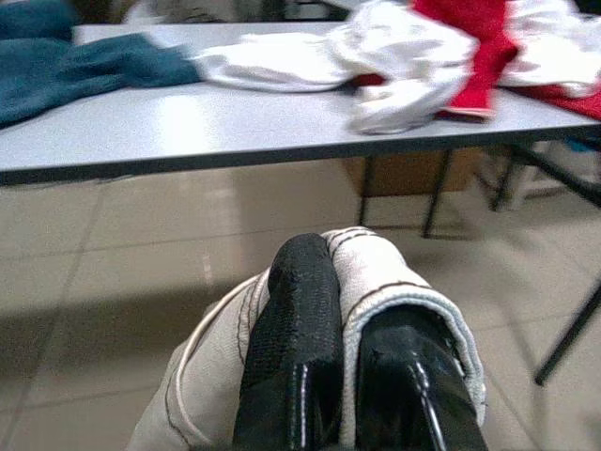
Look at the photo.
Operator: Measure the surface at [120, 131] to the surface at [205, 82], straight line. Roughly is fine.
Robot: 16 centimeters.
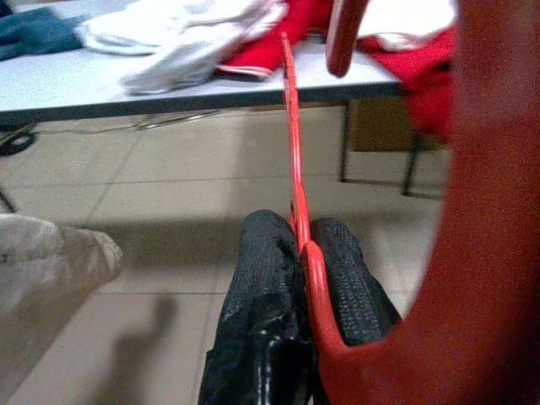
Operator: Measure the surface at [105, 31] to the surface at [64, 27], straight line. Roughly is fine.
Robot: 11 centimeters.
